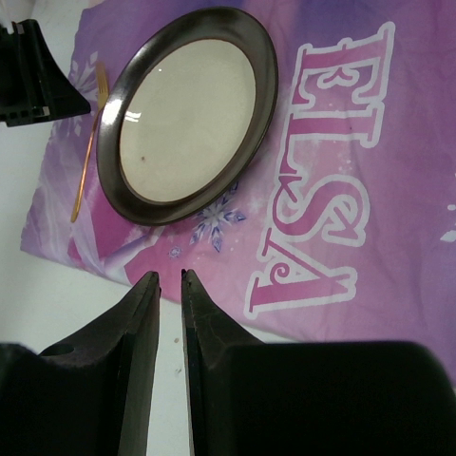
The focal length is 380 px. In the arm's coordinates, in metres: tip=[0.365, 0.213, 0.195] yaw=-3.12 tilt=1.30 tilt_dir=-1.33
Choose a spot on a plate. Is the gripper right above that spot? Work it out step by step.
Plate: at (186, 118)
Spot straight below the gripper: (312, 316)
Error right in the image ≈ -0.101 m
Error up in the image ≈ 0.206 m
Image right, in the arm's axes = (cos(yaw), sin(yaw)) = (cos(-3.12), sin(-3.12)) = (-1.000, -0.022)
Image up, in the arm's axes = (-sin(yaw), cos(yaw)) = (0.022, -1.000)
Move = error right * image right + error up * image up = -0.101 * (-1.000, -0.022) + 0.206 * (0.022, -1.000) = (0.106, -0.204) m
New position = tip + move = (0.365, 0.213) + (0.106, -0.204) = (0.471, 0.009) m
Length of the move = sqrt(0.106^2 + (-0.204)^2) = 0.230 m
Lined up (within 0.02 m)? 0.230 >= 0.02, so no
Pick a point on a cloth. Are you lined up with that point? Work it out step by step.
Cloth: at (347, 237)
Spot straight below the gripper: (312, 316)
Error right in the image ≈ 0.031 m
Error up in the image ≈ 0.051 m
Image right, in the arm's axes = (cos(yaw), sin(yaw)) = (cos(-3.12), sin(-3.12)) = (-1.000, -0.022)
Image up, in the arm's axes = (-sin(yaw), cos(yaw)) = (0.022, -1.000)
Move = error right * image right + error up * image up = 0.031 * (-1.000, -0.022) + 0.051 * (0.022, -1.000) = (-0.030, -0.052) m
New position = tip + move = (0.365, 0.213) + (-0.030, -0.052) = (0.335, 0.161) m
Length of the move = sqrt((-0.030)^2 + (-0.052)^2) = 0.060 m
Lined up (within 0.02 m)? 0.060 >= 0.02, so no
